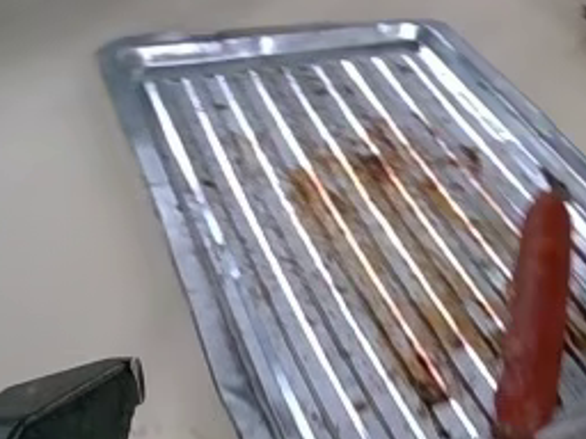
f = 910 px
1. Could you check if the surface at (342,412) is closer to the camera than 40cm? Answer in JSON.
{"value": true}
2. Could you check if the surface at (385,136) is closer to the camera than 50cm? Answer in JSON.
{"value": true}
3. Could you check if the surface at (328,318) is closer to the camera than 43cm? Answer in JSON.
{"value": true}
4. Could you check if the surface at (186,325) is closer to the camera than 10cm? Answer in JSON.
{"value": false}
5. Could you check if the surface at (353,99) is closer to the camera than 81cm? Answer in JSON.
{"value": true}
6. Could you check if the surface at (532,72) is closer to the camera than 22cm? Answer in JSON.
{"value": false}
